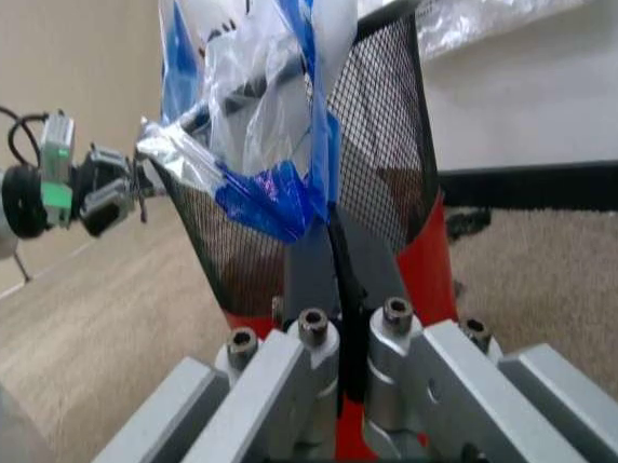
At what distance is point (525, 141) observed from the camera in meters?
0.489

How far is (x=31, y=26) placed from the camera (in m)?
1.810

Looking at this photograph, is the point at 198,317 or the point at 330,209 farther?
the point at 198,317

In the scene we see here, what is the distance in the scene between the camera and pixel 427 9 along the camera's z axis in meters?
0.455

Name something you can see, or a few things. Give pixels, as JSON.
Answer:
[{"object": "trash bin", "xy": [383, 167]}]

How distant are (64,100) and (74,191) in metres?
1.979

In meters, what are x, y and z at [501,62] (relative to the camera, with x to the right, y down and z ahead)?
(0.257, -0.169, 0.471)

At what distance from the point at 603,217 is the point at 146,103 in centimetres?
234.8

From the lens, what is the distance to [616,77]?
1.291 feet

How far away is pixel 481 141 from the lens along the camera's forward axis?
1.761ft

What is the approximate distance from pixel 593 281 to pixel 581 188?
0.122 meters

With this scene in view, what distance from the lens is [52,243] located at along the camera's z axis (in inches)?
78.47

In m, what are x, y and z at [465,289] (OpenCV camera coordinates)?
(0.199, 0.056, 0.455)

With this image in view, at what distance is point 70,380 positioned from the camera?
2.294 feet

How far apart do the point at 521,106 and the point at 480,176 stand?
0.104m

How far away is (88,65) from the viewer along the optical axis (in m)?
1.995

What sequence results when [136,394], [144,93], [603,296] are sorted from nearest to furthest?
[603,296], [136,394], [144,93]
